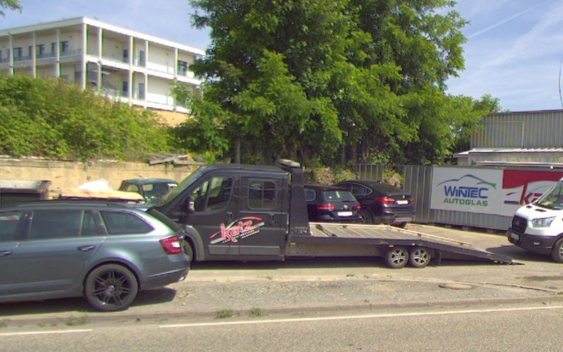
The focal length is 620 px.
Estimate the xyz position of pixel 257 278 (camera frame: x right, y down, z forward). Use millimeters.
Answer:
(-414, 1827, 11639)

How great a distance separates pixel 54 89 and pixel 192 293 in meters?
12.0

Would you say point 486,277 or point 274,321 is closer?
point 274,321

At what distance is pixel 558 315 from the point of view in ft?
28.1

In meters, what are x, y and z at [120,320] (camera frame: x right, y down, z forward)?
(-2.10, 1.87, 8.75)

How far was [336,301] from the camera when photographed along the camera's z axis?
9.48 metres

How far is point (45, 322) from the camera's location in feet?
27.7

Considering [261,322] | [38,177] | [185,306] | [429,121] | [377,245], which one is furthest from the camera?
[429,121]

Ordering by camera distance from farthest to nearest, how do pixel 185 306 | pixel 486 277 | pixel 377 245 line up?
pixel 377 245 > pixel 486 277 > pixel 185 306

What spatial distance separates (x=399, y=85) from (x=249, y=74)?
820 centimetres

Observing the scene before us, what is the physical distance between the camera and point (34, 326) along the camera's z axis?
8.37m

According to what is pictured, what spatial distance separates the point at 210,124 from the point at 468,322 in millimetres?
15123

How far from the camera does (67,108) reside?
19.2 meters

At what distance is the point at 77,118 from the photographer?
61.8ft

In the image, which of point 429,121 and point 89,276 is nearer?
point 89,276

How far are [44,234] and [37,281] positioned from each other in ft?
1.97

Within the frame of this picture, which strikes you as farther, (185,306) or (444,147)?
(444,147)

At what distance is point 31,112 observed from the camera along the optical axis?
62.5ft

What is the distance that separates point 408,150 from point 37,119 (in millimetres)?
15010

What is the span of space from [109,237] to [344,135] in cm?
1725

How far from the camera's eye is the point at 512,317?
27.7ft

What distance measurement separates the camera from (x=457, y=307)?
933 centimetres

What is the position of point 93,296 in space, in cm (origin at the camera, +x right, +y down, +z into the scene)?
(-260, 165, 937)
